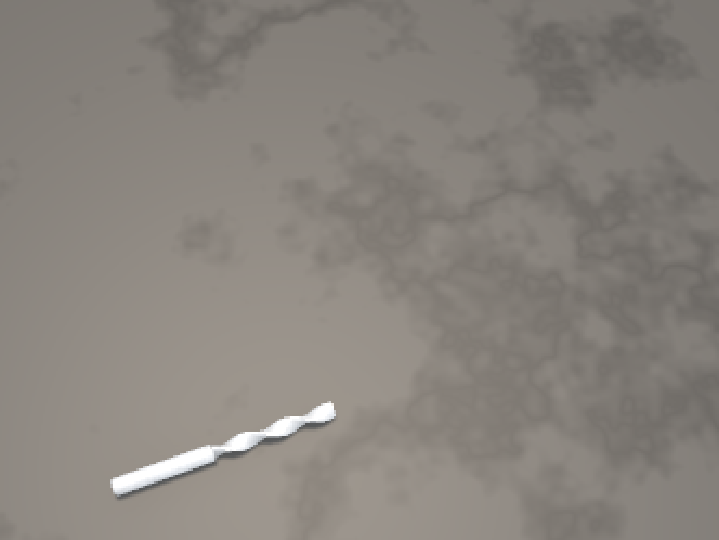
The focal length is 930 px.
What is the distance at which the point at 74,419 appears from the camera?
206 mm

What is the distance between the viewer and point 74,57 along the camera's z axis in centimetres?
25.3

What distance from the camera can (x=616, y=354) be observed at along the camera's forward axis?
8.55 inches

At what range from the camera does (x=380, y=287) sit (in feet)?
0.733

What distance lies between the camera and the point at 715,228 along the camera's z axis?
234 millimetres

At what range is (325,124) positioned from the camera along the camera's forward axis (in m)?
0.245

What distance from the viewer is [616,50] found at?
0.848 ft

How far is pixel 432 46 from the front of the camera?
258 millimetres

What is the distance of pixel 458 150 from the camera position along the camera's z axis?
242mm
